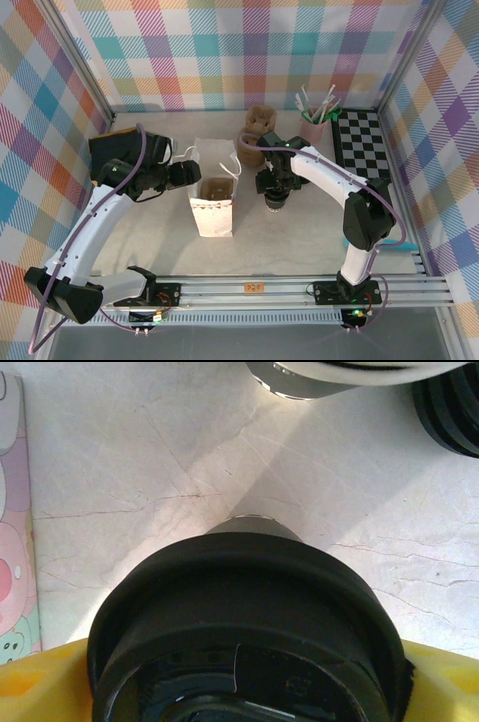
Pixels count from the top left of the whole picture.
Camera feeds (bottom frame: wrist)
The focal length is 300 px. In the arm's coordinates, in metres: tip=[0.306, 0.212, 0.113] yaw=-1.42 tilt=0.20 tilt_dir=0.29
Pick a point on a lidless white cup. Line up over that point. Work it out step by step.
Lidless white cup: at (329, 375)
Going straight down, the gripper lands at: (240, 654)
Gap right in the picture ≈ 0.020 m
Gap up in the picture ≈ 0.077 m
Picture right, in the arm's axes = (cos(yaw), sin(yaw)) = (cos(-1.42), sin(-1.42)) = (0.150, -0.989)
Picture up, in the arm's axes = (-sin(yaw), cos(yaw)) = (0.989, 0.150)
Move = gap right · picture right + gap up · picture up = 0.020 · (0.150, -0.989) + 0.077 · (0.989, 0.150) = (0.079, -0.008) m
New position = tip + move = (0.306, 0.212) + (0.079, -0.008) = (0.385, 0.204) m
Distance to move = √(0.079² + (-0.008)²) = 0.079 m
Already lined up (within 0.02 m)? 0.079 ≥ 0.02, so no
